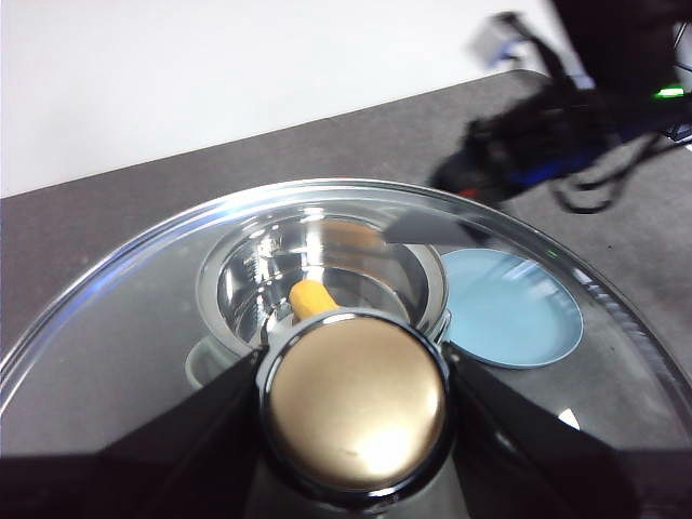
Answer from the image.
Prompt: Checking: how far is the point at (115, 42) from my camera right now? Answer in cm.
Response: 68.3 cm

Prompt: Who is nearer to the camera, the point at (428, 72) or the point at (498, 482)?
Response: The point at (498, 482)

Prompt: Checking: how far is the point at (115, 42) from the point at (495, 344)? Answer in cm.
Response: 64.6 cm

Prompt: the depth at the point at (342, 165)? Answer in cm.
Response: 83.5 cm

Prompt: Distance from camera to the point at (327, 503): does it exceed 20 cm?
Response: No

